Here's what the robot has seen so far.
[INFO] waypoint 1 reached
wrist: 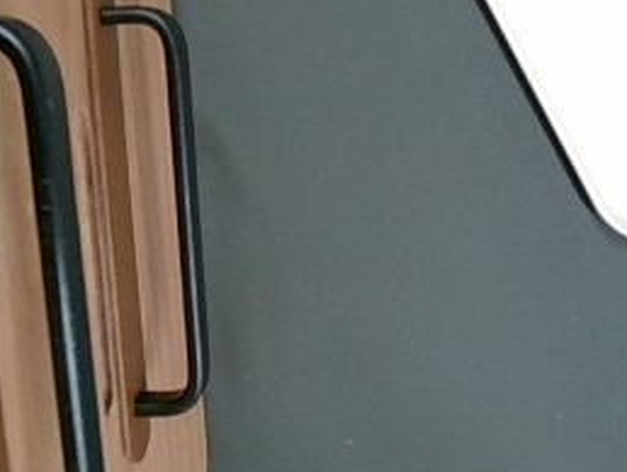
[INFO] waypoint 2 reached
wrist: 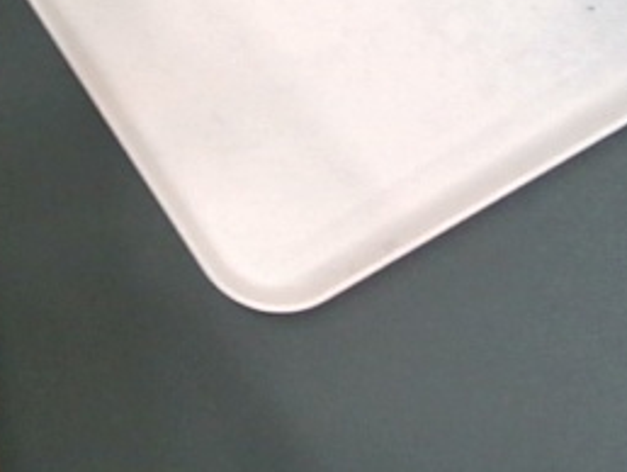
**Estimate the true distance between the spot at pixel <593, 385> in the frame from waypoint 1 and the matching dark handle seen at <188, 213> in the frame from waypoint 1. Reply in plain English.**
The actual distance between the spot at pixel <593, 385> in the frame from waypoint 1 and the matching dark handle seen at <188, 213> in the frame from waypoint 1 is close to 25.2 cm.

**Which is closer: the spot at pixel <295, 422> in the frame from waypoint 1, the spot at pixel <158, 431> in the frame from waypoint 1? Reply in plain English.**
Weighing the spot at pixel <295, 422> in the frame from waypoint 1 against the spot at pixel <158, 431> in the frame from waypoint 1 for camera distance, the nearer is the spot at pixel <158, 431> in the frame from waypoint 1.

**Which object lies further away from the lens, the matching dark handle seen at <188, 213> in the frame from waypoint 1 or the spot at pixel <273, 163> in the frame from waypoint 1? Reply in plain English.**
Depth comparison of the matching dark handle seen at <188, 213> in the frame from waypoint 1 and the spot at pixel <273, 163> in the frame from waypoint 1: the farther is the spot at pixel <273, 163> in the frame from waypoint 1.

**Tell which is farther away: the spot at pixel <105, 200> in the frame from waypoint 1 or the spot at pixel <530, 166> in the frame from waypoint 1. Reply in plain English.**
In terms of distance to the camera, between the spot at pixel <105, 200> in the frame from waypoint 1 and the spot at pixel <530, 166> in the frame from waypoint 1 the larger belongs to the spot at pixel <530, 166> in the frame from waypoint 1.

